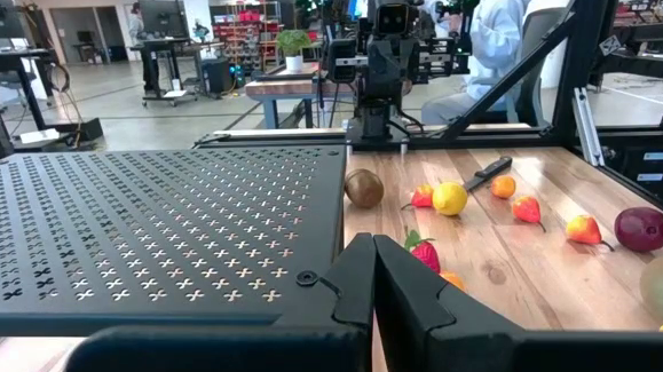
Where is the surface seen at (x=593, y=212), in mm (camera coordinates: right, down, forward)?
(347, 35, 476)

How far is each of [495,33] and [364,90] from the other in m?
1.38

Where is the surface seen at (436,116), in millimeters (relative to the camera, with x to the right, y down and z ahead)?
(673, -445, 2357)

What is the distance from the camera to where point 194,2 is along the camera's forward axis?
188.82 inches

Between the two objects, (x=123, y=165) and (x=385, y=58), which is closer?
(x=123, y=165)

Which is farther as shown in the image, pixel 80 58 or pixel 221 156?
pixel 80 58

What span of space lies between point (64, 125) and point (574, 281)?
5162 mm

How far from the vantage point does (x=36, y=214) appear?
0.23 meters

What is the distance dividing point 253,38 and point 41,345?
5.13 meters

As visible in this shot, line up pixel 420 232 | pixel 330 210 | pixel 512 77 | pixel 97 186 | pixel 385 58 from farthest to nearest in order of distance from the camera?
pixel 512 77, pixel 385 58, pixel 420 232, pixel 97 186, pixel 330 210

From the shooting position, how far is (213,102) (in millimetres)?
5417

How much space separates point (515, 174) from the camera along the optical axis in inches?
23.87

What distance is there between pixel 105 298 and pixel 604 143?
85.4 cm

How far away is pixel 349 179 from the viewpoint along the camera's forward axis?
1.724ft

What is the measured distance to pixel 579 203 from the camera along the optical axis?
49.9cm

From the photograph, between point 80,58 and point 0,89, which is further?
point 80,58

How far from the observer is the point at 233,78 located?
5.41 meters

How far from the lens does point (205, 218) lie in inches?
8.57

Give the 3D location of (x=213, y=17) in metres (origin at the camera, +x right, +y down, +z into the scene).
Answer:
(-1.529, -2.183, 4.873)

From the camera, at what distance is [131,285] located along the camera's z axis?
0.16 meters

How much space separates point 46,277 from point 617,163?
895 mm

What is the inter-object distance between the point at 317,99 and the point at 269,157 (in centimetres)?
158.4

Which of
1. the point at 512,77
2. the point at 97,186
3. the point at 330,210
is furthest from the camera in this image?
the point at 512,77
